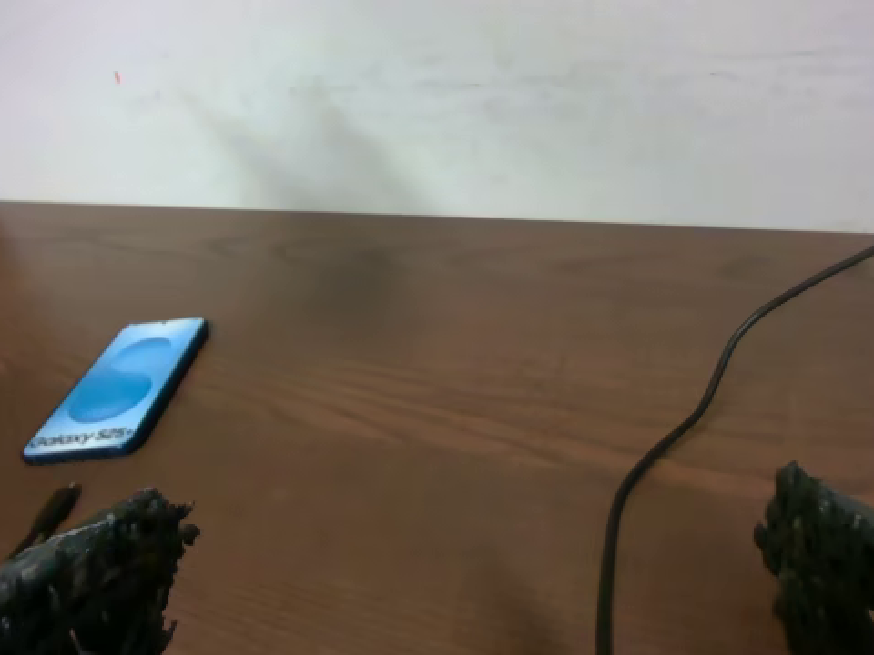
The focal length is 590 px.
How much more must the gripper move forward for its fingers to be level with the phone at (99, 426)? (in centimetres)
Approx. 24.5 cm.
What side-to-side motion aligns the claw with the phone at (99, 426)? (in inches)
Probably 9.2 in left.
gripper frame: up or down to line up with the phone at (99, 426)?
Move down.
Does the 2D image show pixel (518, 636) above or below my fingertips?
Pixel (518, 636) appears below the fingertips in the 2D image.
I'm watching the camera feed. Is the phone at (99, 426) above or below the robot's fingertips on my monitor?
The phone at (99, 426) appears above the robot's fingertips in the picture.
